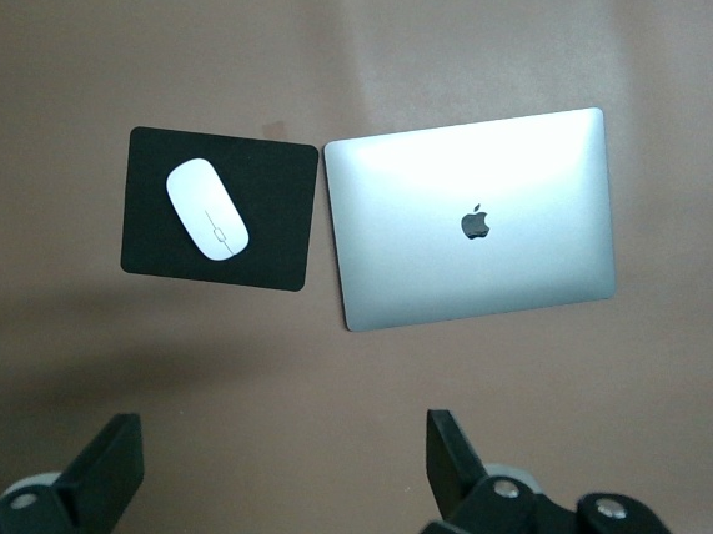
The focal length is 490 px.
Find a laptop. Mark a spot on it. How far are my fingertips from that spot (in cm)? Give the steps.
Where the fingertips would meet: pixel (286, 422), depth ≈ 16.4 cm
Laptop: pixel (481, 218), depth ≈ 52.5 cm
Ahead = object depth - fingertip depth = 52.5 - 16.4 = 36.1 cm
Right of the fingertips ≈ 18.8 cm
Down from the fingertips ≈ -8.5 cm
Straight-line distance = √(ahead² + right² + down²) = √(36.1² + 18.8² + (-8.5)²) = 41.6 cm
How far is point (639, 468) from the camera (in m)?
0.56
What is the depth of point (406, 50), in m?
0.51
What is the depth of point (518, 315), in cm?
54.1
